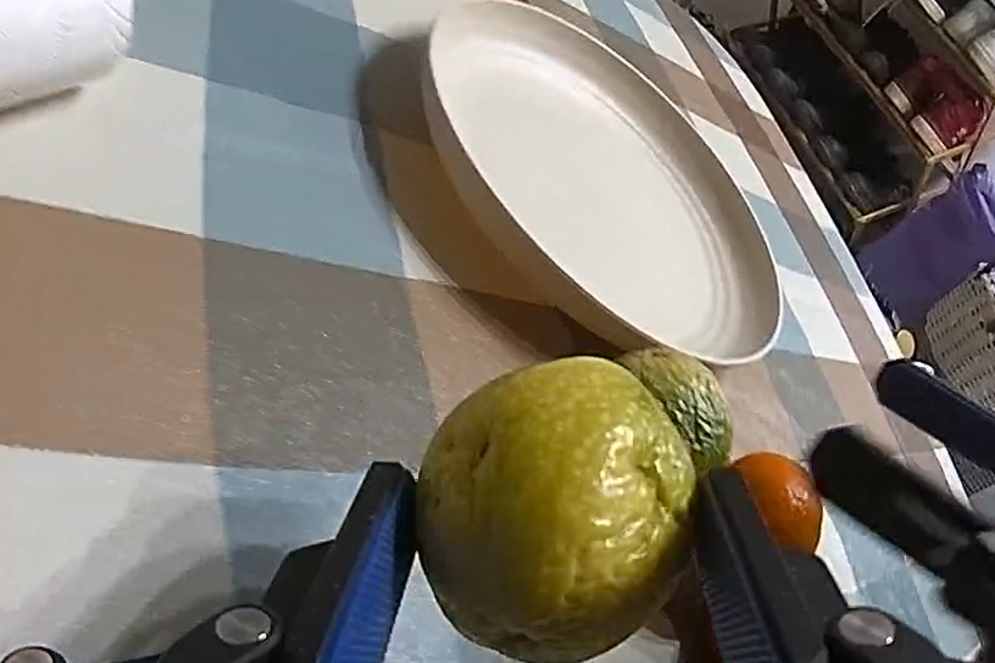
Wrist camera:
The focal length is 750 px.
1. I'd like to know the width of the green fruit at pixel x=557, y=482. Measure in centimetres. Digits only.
4.4
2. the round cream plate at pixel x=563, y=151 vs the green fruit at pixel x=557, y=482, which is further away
round cream plate
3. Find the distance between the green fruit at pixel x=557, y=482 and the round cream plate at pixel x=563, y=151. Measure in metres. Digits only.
0.237
